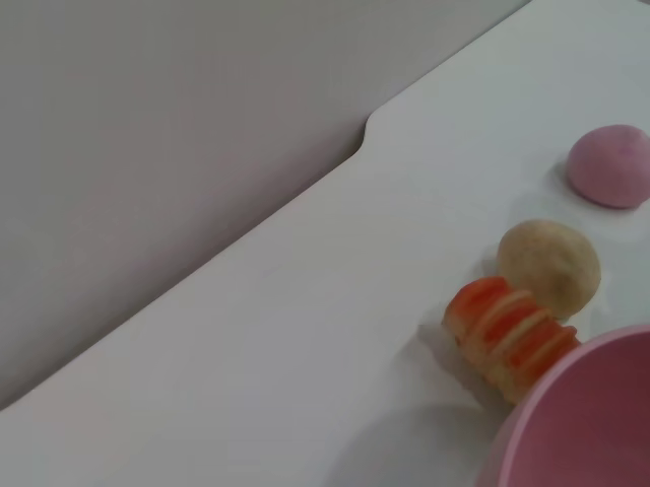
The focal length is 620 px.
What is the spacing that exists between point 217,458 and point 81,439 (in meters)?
0.073

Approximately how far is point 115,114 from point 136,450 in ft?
0.582

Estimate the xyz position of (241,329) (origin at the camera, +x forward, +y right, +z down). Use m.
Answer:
(0.383, -0.048, 0.052)

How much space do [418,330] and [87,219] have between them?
0.208 metres

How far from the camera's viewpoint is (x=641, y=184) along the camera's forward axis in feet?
1.467

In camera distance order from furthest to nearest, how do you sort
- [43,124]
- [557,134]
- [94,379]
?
[557,134], [94,379], [43,124]

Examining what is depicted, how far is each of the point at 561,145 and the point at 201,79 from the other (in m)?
0.317

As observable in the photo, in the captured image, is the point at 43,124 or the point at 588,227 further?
the point at 588,227

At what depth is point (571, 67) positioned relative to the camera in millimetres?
608

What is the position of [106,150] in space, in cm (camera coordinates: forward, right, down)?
(33.3, -11.3, -5.1)

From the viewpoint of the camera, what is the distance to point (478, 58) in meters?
0.611

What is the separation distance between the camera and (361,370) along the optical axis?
1.205ft

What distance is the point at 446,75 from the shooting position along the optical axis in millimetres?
588

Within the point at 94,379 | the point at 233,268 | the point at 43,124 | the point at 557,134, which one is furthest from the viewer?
the point at 557,134

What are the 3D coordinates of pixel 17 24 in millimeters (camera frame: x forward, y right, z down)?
(261, -125, -93)

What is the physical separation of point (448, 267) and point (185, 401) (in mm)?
195

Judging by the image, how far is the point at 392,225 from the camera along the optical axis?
1.478 feet

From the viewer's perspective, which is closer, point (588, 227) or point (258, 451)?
point (258, 451)

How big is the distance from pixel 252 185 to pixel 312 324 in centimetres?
12.4

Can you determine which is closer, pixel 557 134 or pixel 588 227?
pixel 588 227

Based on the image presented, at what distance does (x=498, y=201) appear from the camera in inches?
18.64

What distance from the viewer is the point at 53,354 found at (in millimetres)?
384

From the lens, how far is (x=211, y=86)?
370 mm
